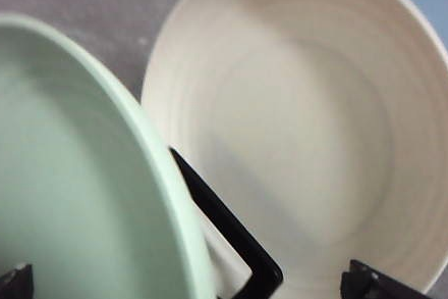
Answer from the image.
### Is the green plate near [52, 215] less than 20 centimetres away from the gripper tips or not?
yes

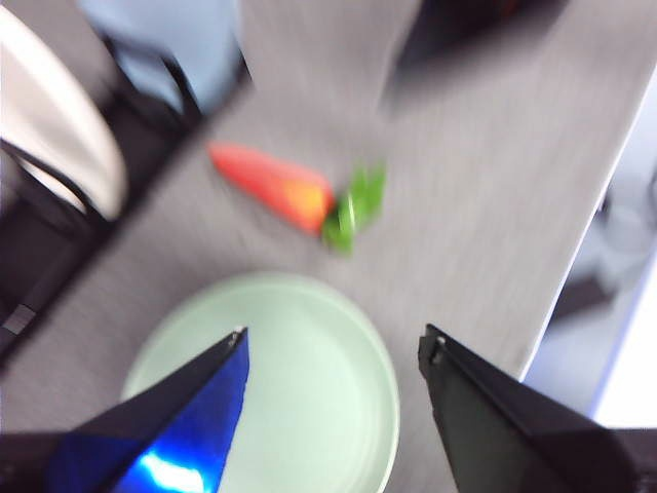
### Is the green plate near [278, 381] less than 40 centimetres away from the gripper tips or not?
yes

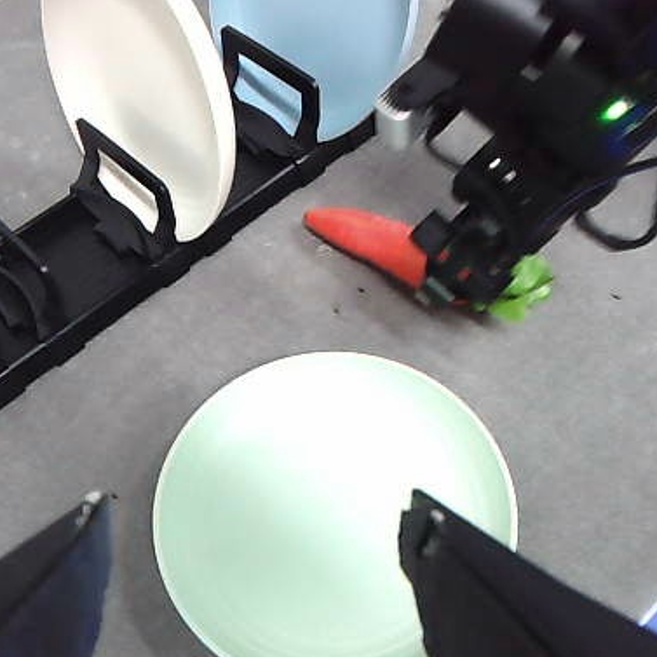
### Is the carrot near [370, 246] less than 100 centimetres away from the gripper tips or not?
yes

